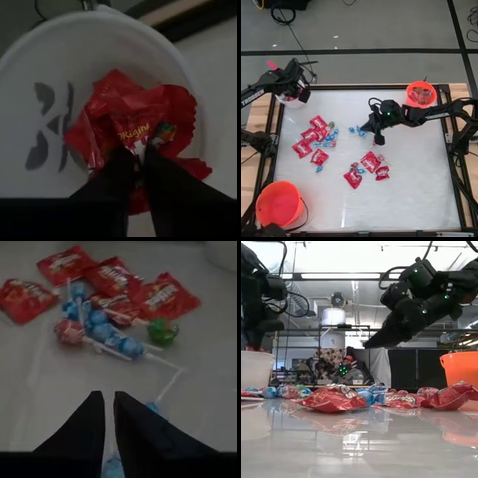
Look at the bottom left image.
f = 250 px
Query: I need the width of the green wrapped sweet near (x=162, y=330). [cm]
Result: The width across the green wrapped sweet near (x=162, y=330) works out to 3.0 cm.
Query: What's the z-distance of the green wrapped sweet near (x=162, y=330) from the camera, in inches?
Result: The z-distance from the camera to the green wrapped sweet near (x=162, y=330) is 10.4 in.
